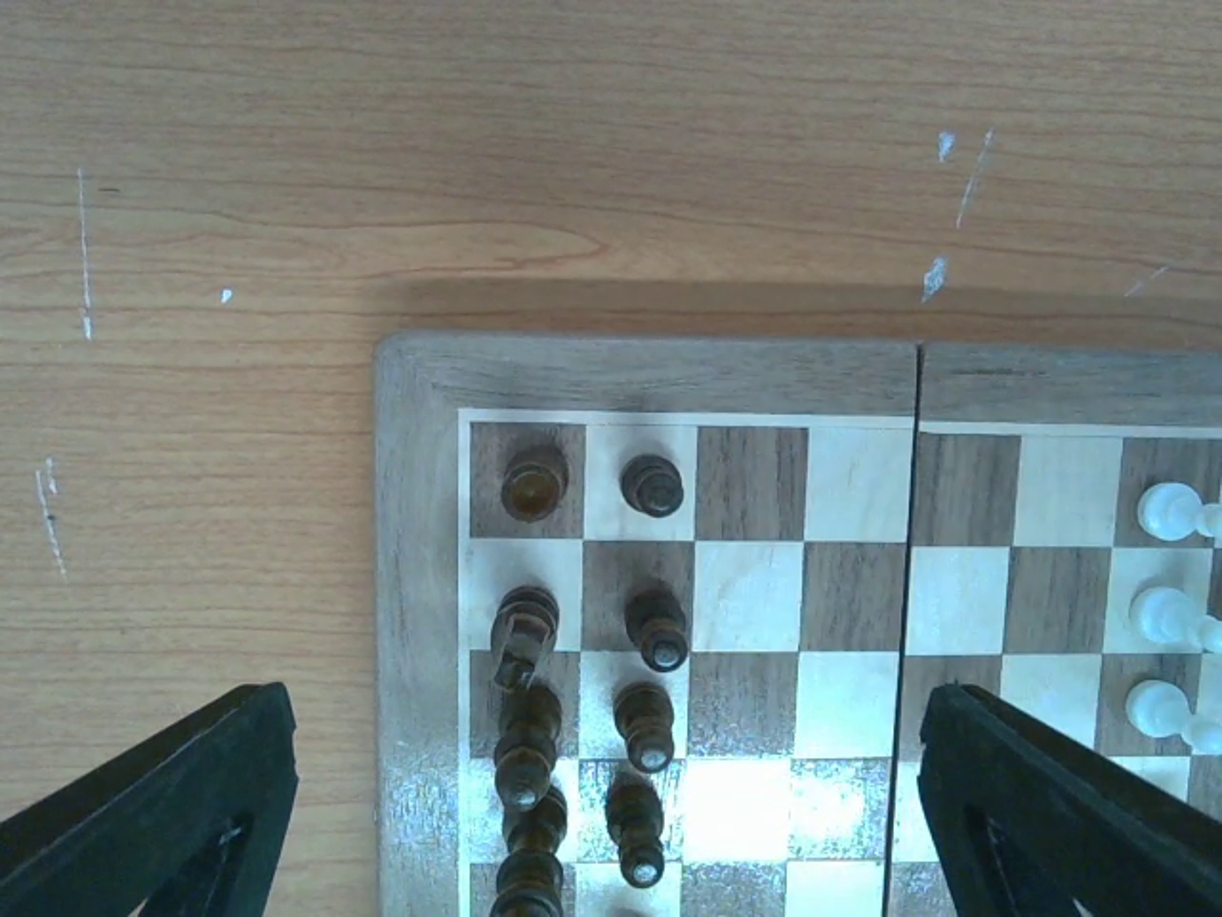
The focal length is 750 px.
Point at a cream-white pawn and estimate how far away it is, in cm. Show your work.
Location: (1173, 514)
Edges: (1179, 484), (1179, 539)
Size in the image = 539 - 484 = 55 px
Real size ~ 1.5 cm
Distance from the camera = focal length * real size / size in the image = 750 * 1.5 / 55 = 20.5 cm
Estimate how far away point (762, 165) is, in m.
0.214
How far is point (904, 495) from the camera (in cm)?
20.0
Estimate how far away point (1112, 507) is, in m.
0.204
